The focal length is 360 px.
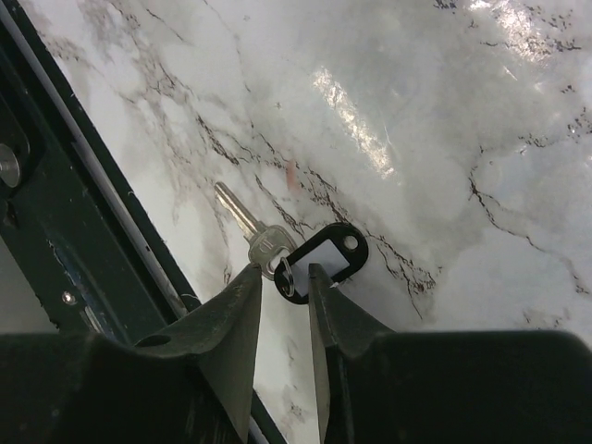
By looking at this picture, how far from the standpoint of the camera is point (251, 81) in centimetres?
15.1

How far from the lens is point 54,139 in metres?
0.23

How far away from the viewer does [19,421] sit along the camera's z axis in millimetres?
30

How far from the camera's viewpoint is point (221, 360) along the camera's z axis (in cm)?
7.6

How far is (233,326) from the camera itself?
8.8 centimetres

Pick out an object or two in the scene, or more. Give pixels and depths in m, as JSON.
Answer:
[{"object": "silver blade", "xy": [242, 215], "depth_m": 0.170}]

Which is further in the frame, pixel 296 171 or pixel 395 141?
pixel 296 171

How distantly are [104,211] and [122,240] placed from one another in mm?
22

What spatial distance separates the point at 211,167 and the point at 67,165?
0.12 metres

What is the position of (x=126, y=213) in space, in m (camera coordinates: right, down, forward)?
(-0.106, -0.007, 0.222)

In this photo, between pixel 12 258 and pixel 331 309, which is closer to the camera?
pixel 331 309

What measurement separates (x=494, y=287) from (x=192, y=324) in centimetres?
10.1

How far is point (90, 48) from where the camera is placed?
0.632 feet

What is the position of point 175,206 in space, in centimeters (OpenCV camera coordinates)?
(-6.5, -0.9, 19.1)

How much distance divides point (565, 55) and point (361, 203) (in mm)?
75

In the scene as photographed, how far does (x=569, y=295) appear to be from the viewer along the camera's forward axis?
11.4cm

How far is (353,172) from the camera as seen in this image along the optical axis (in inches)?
5.47

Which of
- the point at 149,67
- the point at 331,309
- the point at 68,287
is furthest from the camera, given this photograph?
the point at 68,287
